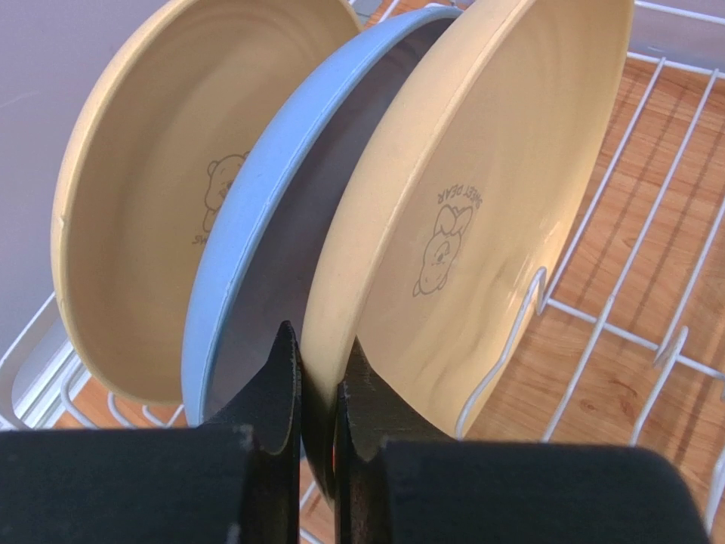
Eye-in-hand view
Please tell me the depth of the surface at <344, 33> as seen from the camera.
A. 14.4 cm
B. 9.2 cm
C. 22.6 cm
C. 22.6 cm
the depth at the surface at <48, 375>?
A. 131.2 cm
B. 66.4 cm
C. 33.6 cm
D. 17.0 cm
C. 33.6 cm
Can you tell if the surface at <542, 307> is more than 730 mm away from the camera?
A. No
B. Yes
A. No
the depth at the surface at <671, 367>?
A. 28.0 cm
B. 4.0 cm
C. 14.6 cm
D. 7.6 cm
A. 28.0 cm
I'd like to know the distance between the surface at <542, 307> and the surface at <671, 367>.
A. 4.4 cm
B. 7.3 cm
B. 7.3 cm
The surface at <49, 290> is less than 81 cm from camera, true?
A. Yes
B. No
A. Yes
